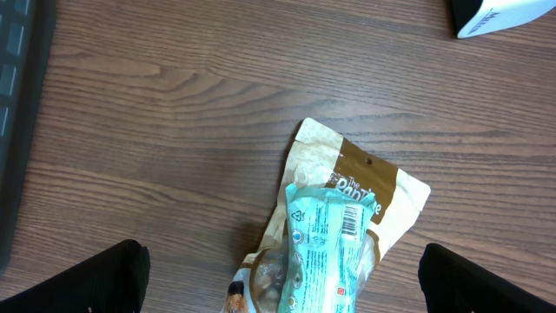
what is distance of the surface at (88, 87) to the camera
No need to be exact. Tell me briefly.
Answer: Relative to the camera, the surface at (88, 87) sits at a depth of 30 cm.
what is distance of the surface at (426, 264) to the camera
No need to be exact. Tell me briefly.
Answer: Relative to the camera, the surface at (426, 264) sits at a depth of 9 cm.
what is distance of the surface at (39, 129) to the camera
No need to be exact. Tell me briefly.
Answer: Relative to the camera, the surface at (39, 129) sits at a depth of 30 cm.
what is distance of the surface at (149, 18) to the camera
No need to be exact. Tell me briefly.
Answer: Relative to the camera, the surface at (149, 18) sits at a depth of 30 cm.
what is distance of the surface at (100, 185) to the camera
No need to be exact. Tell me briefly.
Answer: Relative to the camera, the surface at (100, 185) sits at a depth of 30 cm.
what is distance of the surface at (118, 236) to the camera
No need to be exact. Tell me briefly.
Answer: Relative to the camera, the surface at (118, 236) sits at a depth of 30 cm.
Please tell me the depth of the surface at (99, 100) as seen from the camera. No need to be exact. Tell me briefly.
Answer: From where the picture was taken, the surface at (99, 100) is about 30 cm away.
